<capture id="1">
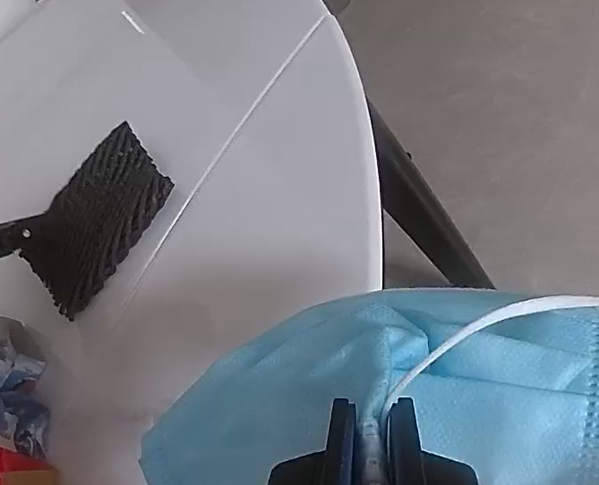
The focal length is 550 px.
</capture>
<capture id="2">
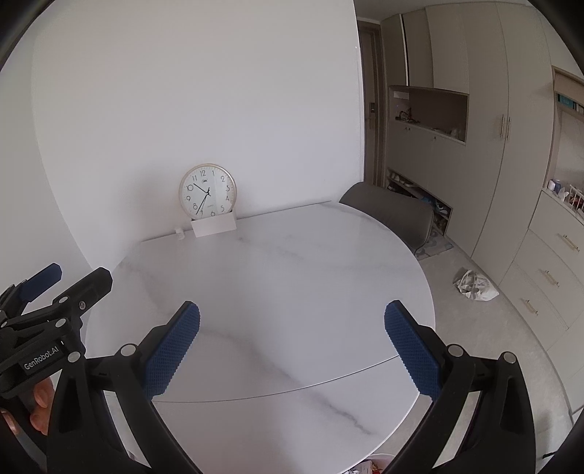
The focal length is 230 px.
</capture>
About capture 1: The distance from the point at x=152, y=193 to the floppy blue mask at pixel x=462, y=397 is 28.9 centimetres.
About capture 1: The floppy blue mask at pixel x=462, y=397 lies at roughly 13.6 centimetres from the camera.
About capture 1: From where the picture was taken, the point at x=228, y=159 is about 37.4 centimetres away.
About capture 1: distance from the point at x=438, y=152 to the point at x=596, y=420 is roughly 116.0 centimetres
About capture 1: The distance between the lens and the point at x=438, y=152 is 123.5 centimetres.
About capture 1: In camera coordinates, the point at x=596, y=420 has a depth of 13.0 centimetres.
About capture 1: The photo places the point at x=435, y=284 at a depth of 108.3 centimetres.
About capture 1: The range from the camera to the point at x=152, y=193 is 37.5 centimetres.
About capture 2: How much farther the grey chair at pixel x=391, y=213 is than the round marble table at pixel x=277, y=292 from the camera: 25.8 centimetres.
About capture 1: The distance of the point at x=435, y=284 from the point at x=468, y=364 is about 97.2 centimetres.
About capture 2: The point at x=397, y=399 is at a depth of 36.1 centimetres.
